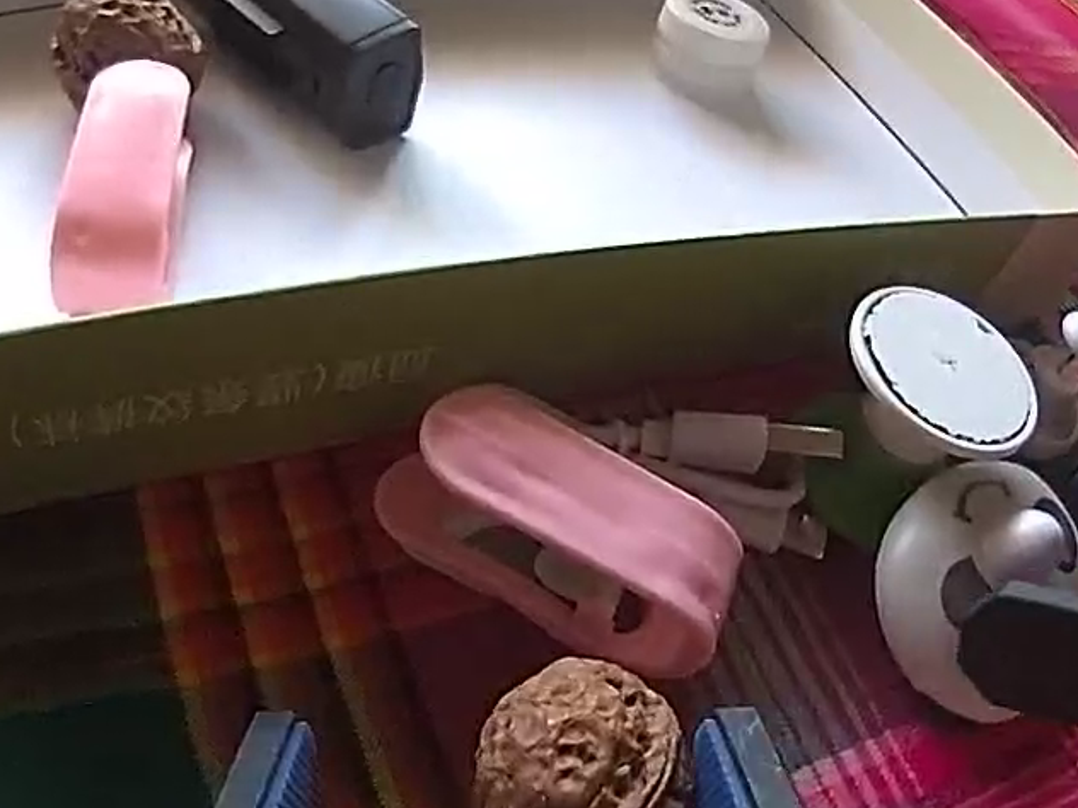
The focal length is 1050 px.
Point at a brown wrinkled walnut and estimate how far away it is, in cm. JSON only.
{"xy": [582, 807], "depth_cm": 10.7}
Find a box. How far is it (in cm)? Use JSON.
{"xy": [353, 285], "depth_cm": 12.8}
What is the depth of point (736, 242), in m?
0.150
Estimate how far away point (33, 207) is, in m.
0.173
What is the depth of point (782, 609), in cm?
15.6
